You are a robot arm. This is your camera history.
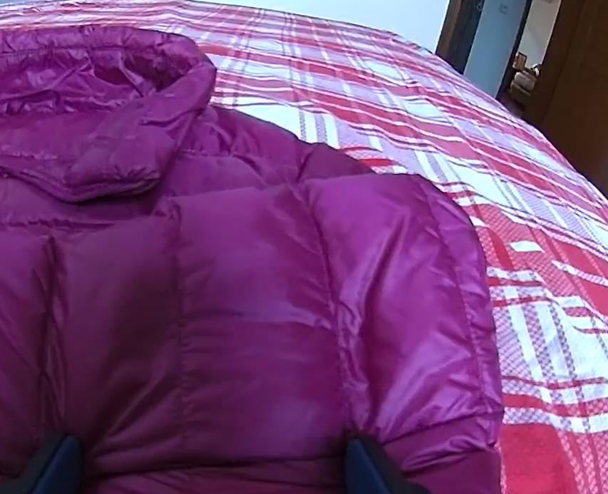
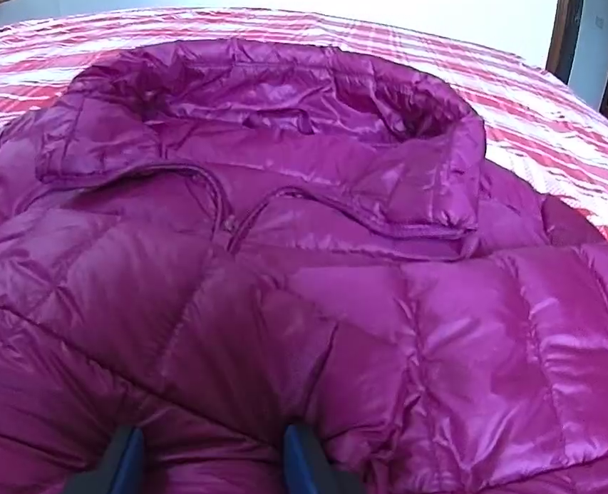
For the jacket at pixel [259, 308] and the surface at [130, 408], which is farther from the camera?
The jacket at pixel [259, 308] is the more distant one.
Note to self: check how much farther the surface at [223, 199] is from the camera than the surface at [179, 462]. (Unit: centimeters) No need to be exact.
About 10 cm.
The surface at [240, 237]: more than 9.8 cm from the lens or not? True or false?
true
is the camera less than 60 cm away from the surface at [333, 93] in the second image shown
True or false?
true
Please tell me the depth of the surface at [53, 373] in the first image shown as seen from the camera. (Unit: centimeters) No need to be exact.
The camera is 10 cm from the surface at [53, 373] in the first image shown.
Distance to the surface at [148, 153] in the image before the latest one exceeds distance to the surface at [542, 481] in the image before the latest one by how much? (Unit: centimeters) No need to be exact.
My estimate is 4 cm.
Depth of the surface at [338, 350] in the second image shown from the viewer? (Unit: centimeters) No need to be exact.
Approximately 12 cm.
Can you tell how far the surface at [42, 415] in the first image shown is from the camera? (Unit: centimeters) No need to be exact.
The camera is 9 cm from the surface at [42, 415] in the first image shown.
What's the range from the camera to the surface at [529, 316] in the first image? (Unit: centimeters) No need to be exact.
19 cm or so.
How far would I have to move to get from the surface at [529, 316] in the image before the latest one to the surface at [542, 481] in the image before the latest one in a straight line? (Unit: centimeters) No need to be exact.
Roughly 9 cm in a straight line.
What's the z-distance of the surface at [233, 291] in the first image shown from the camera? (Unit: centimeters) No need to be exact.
Looks like 11 cm.
